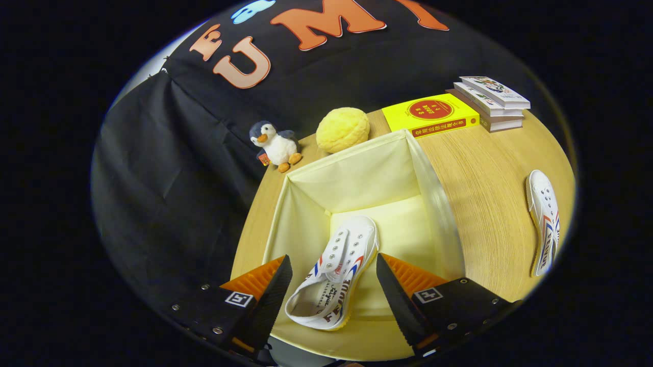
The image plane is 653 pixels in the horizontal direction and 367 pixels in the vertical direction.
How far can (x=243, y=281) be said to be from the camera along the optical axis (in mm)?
89

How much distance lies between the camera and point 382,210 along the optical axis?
0.31 m

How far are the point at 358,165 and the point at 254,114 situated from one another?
2.604ft

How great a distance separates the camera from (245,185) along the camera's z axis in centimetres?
96.0

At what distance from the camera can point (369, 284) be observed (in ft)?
0.77

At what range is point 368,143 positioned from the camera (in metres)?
0.21

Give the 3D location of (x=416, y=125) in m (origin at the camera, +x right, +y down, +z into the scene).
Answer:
(0.214, -0.189, 0.356)

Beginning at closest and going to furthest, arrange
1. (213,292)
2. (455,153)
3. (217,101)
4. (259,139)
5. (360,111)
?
(213,292) → (455,153) → (360,111) → (259,139) → (217,101)

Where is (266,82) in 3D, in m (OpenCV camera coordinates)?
(-0.301, -0.561, 0.566)

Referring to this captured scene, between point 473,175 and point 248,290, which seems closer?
point 248,290

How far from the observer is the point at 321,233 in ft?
1.02

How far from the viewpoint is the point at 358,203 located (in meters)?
0.32

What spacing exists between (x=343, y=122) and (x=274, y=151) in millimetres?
295

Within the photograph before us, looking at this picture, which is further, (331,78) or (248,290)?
(331,78)

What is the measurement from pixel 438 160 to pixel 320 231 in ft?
1.01

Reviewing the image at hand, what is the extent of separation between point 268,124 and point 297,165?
0.683ft

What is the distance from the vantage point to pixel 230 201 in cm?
87.6
